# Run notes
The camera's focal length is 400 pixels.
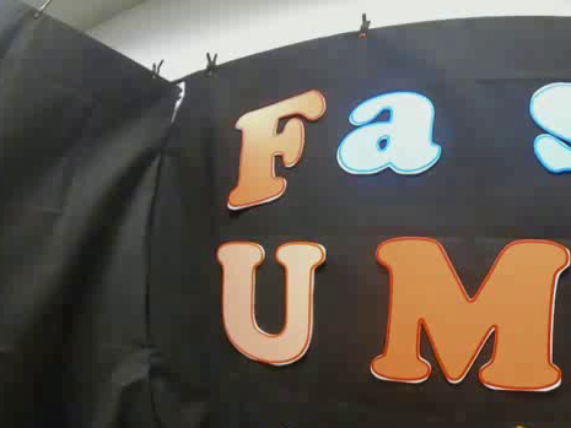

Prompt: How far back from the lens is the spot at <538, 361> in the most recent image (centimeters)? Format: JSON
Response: {"estimate_cm": 53.5}

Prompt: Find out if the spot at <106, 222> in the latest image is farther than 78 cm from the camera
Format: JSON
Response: {"estimate": true}

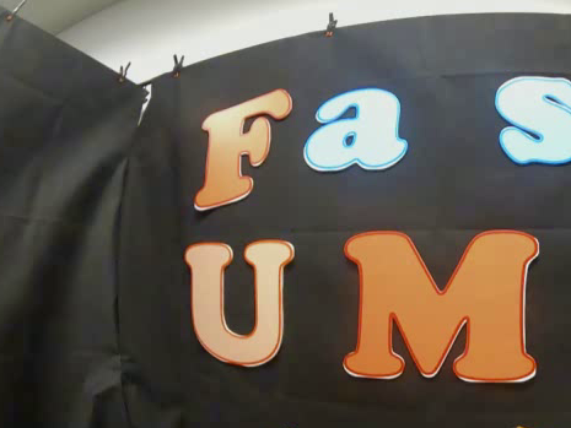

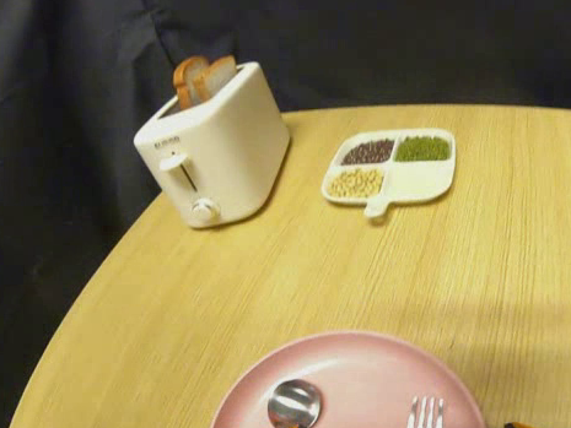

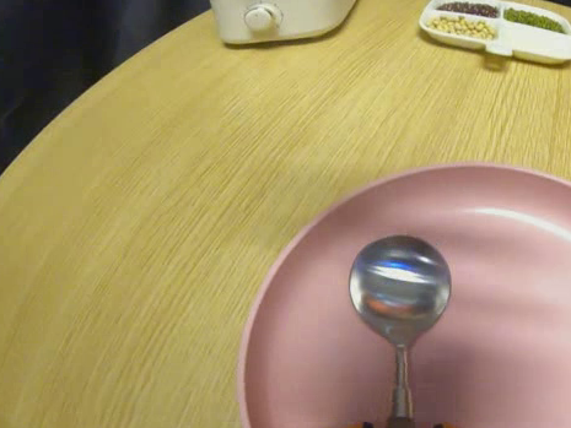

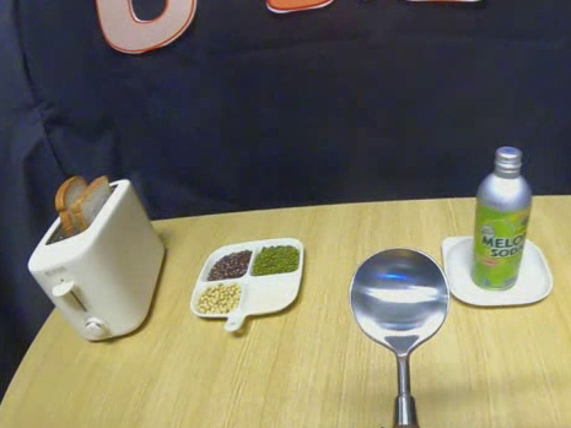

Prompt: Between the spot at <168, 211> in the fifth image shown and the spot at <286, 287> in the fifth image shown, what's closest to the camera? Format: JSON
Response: {"estimate": "spot at <286, 287> in the fifth image shown"}

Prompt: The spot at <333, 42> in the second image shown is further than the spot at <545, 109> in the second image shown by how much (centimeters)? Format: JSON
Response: {"estimate_cm": 31.1}

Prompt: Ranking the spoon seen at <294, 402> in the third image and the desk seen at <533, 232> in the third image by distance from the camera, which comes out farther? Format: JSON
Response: {"estimate": "desk"}

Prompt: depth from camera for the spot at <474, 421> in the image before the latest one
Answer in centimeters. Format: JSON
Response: {"estimate_cm": 12.9}

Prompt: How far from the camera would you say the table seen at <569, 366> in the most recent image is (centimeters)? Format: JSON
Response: {"estimate_cm": 30.3}

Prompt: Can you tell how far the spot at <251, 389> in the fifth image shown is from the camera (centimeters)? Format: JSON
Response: {"estimate_cm": 40.5}

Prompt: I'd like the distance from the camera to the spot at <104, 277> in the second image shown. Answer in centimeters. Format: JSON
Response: {"estimate_cm": 98.3}

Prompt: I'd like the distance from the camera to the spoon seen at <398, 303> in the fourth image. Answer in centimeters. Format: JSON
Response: {"estimate_cm": 16.3}

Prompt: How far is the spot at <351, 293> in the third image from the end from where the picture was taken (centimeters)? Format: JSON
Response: {"estimate_cm": 37.1}

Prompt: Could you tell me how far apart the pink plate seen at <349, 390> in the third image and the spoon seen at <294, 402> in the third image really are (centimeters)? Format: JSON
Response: {"estimate_cm": 4.5}

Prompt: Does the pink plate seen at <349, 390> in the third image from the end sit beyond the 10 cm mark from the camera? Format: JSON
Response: {"estimate": true}

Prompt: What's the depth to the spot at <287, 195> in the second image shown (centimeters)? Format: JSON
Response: {"estimate_cm": 88.5}

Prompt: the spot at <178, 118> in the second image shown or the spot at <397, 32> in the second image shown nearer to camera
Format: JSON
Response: {"estimate": "spot at <397, 32> in the second image shown"}

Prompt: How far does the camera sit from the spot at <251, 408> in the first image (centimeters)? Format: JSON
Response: {"estimate_cm": 84.9}

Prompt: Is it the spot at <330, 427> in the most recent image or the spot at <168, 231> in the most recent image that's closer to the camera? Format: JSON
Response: {"estimate": "spot at <330, 427> in the most recent image"}

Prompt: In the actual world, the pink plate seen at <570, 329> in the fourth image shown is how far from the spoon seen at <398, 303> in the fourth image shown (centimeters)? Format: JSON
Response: {"estimate_cm": 8.3}

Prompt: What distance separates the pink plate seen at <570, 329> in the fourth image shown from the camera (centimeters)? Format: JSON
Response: {"estimate_cm": 14.1}

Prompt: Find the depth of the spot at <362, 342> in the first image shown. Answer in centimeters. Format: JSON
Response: {"estimate_cm": 73.3}

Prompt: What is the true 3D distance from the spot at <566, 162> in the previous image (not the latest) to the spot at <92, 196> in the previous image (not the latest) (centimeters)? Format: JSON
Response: {"estimate_cm": 33.6}

